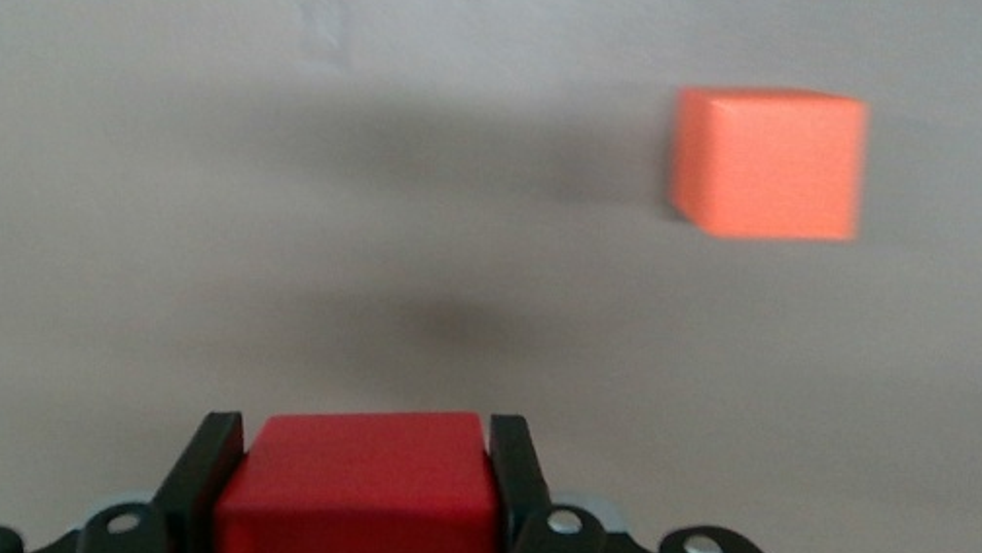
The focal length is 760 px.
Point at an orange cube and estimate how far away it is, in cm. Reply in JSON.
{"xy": [766, 158], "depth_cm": 26.1}
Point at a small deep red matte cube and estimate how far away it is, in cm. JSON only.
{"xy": [355, 520], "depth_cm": 12.2}
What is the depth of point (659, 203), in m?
0.315
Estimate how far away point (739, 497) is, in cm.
33.5
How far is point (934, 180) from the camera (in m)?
0.305
